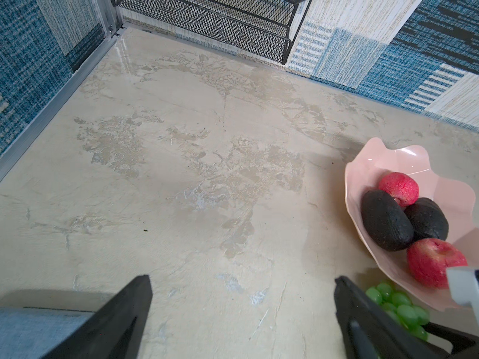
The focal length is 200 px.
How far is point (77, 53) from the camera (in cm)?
42.6
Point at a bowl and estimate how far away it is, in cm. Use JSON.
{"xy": [377, 161], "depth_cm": 36.4}
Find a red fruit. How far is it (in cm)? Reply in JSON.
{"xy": [430, 255], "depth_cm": 25.9}
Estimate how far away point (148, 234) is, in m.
0.269
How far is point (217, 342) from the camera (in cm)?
23.2
